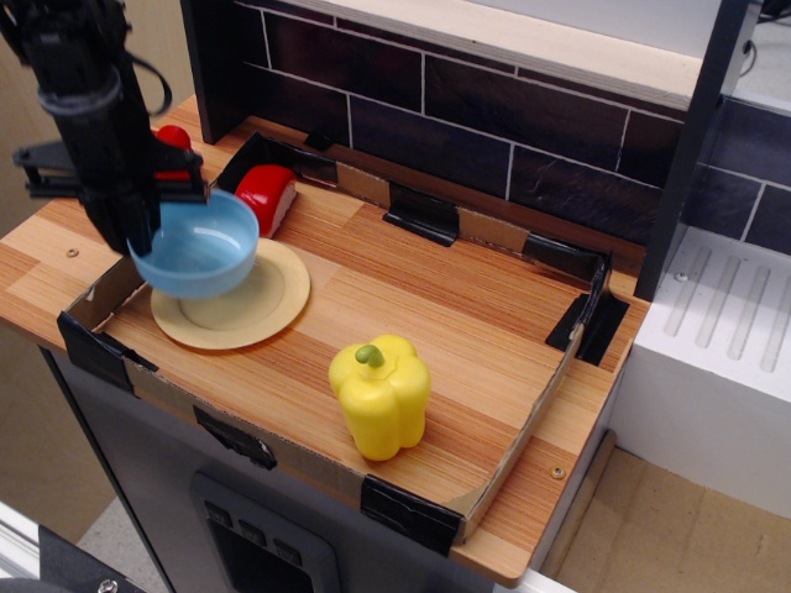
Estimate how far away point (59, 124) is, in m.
0.370
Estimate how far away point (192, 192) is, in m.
0.410
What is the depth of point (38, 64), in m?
0.342
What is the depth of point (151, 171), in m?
0.394
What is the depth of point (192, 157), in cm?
39.9
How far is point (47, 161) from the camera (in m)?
0.398
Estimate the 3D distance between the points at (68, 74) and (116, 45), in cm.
2.6
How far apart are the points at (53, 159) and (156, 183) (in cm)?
5.3
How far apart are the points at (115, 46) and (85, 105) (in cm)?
3.1
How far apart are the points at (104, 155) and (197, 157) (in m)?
0.046
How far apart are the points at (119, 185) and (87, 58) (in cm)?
8.6
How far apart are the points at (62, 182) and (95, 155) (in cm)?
4.4
